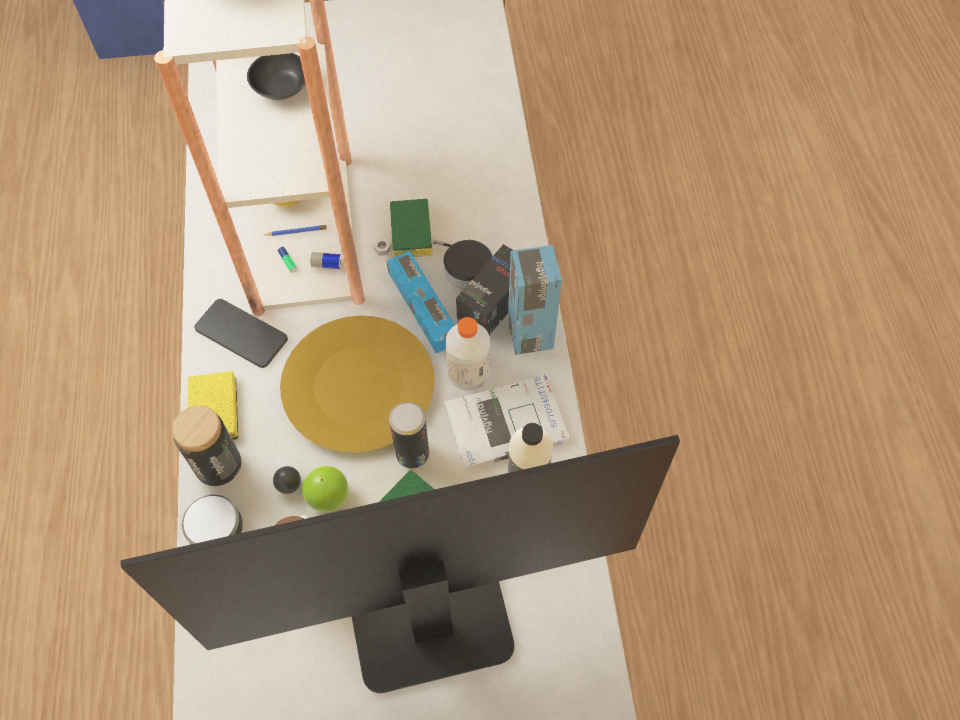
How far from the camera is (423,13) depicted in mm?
2063

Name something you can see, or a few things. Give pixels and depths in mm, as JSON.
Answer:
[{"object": "can", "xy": [409, 434], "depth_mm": 1470}, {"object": "box", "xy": [533, 298], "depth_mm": 1534}]

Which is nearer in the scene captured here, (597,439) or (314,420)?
(314,420)

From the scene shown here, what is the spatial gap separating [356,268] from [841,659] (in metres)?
1.29

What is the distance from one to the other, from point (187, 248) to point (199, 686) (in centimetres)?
75.8

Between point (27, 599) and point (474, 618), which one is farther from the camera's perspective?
point (27, 599)

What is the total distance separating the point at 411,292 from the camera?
169.6 centimetres

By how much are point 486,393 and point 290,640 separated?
48.2 cm

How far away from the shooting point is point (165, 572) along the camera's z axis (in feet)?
3.43

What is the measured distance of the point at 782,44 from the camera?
114.40 inches

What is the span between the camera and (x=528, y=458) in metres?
1.46

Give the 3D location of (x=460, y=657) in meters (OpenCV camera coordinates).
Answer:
(-0.028, 0.421, 1.435)

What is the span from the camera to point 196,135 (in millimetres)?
1324

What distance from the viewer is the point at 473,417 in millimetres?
1610

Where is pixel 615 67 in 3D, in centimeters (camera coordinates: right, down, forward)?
(38.3, -82.7, 286.5)

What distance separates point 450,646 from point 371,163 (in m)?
0.90

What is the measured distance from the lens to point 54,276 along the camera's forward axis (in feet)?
8.31

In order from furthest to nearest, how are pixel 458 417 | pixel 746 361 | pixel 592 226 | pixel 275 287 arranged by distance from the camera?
pixel 592 226 → pixel 746 361 → pixel 275 287 → pixel 458 417
